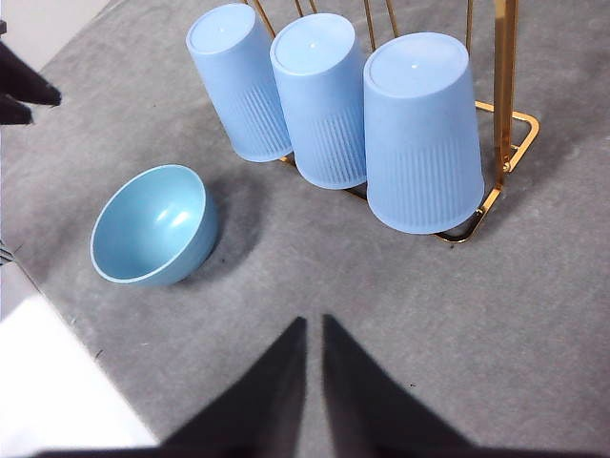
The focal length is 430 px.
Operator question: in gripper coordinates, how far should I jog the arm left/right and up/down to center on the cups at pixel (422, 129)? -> Move 0.059 m right and 0.037 m up.
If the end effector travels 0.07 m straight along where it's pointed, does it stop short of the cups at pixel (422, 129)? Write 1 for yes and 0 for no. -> 1
